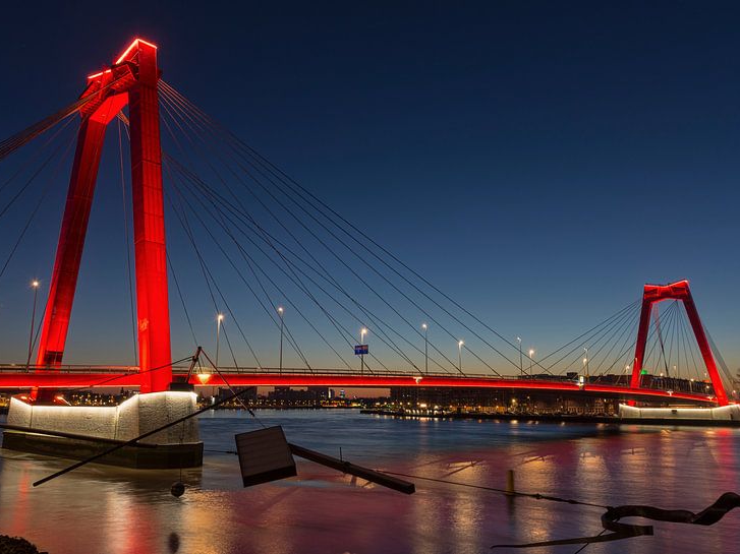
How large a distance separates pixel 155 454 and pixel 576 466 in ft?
88.5

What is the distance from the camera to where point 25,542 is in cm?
1482

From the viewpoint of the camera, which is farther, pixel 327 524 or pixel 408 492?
pixel 327 524

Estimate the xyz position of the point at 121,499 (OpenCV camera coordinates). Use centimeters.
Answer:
(-942, 845, 2213)

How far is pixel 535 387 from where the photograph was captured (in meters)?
56.2

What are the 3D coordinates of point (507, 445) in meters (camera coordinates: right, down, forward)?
(14.04, 17.30, 60.44)

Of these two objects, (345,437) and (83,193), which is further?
(345,437)

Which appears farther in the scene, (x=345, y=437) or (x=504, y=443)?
(x=345, y=437)

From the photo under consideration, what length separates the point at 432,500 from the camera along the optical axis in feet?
75.1

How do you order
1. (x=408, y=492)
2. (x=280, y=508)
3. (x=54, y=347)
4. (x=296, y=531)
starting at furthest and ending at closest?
(x=54, y=347)
(x=280, y=508)
(x=296, y=531)
(x=408, y=492)

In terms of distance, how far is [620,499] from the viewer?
2530 cm

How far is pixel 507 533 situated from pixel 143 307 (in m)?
20.4

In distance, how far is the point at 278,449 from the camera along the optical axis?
30.2 ft

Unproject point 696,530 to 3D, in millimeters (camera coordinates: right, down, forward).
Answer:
(9966, 7739, 18130)

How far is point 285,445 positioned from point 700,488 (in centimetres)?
2821

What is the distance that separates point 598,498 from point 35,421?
3452 centimetres

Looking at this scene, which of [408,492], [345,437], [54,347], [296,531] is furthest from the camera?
[345,437]

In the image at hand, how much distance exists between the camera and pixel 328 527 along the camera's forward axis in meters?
17.9

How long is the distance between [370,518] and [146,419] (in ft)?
47.8

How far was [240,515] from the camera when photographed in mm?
19411

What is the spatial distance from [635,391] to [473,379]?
126 feet

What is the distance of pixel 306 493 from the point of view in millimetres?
24097

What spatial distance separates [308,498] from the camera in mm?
22882
